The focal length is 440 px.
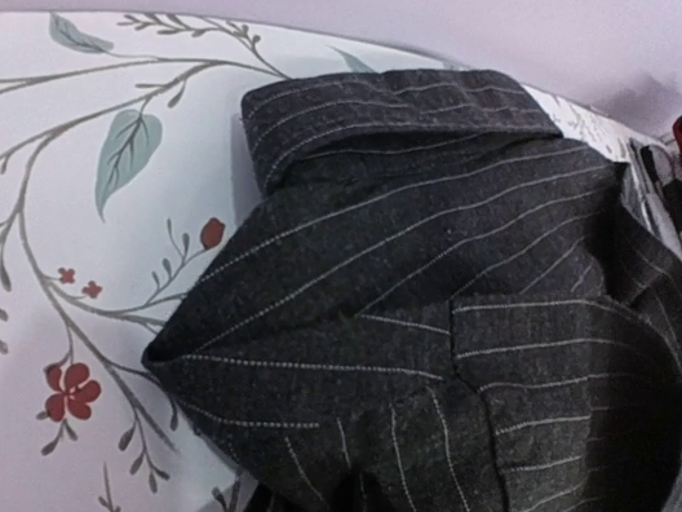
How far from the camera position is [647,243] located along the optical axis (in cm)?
16.8

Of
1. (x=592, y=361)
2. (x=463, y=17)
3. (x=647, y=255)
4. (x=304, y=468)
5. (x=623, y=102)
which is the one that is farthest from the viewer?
(x=623, y=102)

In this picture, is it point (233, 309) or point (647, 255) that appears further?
point (647, 255)

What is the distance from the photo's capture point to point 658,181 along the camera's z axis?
0.297m

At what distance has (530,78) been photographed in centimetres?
27.1

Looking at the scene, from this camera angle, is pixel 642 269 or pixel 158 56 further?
pixel 642 269

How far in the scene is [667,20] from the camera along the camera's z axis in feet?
0.740

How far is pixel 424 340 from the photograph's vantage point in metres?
0.106

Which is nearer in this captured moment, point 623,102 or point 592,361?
point 592,361

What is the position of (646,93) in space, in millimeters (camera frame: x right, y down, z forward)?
(300, -159, 341)

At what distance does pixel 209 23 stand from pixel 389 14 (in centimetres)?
9.0

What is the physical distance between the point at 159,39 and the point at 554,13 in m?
0.211

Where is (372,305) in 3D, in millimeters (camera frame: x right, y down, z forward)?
(8, 12, 109)

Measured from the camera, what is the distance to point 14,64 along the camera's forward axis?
93 millimetres

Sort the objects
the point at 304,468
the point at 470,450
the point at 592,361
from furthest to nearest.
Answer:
the point at 592,361 > the point at 470,450 > the point at 304,468

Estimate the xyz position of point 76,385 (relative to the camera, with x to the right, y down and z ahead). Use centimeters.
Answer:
(-5.7, 2.8, 8.1)

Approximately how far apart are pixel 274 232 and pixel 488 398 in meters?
0.071

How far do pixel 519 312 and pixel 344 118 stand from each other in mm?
75

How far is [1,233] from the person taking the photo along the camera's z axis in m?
0.081

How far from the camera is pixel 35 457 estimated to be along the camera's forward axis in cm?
7.0

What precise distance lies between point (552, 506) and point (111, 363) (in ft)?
0.440

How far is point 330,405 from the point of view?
0.299 feet
